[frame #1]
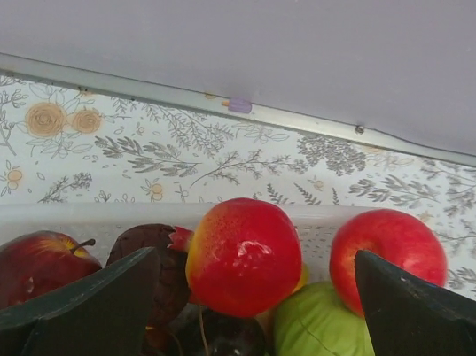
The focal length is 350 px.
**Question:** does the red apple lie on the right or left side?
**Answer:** right

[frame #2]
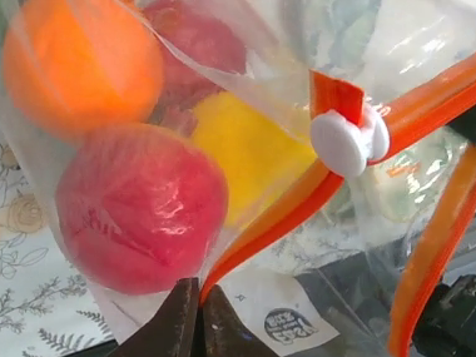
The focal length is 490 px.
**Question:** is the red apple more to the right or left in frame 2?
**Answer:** left

